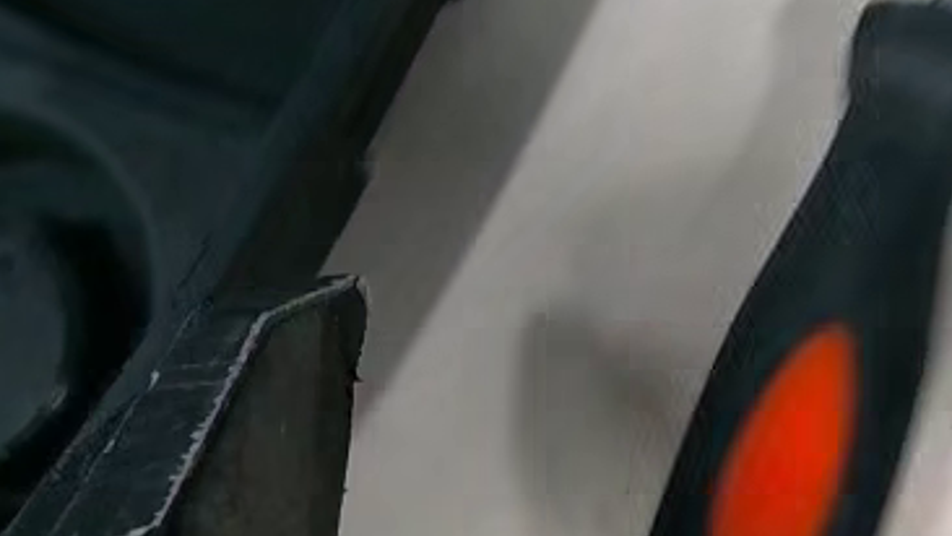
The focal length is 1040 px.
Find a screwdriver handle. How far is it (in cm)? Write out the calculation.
Pixel: (789, 456)
Opposite edges: (748, 298), (923, 357)
Apparent size = √((923 - 748)² + (357 - 298)²) = 185 px
Actual size ≈ 1.9 cm
Depth = focal length × actual size / apparent size = 1040 × 1.9 / 185 = 10.7 cm
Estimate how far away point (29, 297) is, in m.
0.123
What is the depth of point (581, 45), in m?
0.136
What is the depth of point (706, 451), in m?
0.107
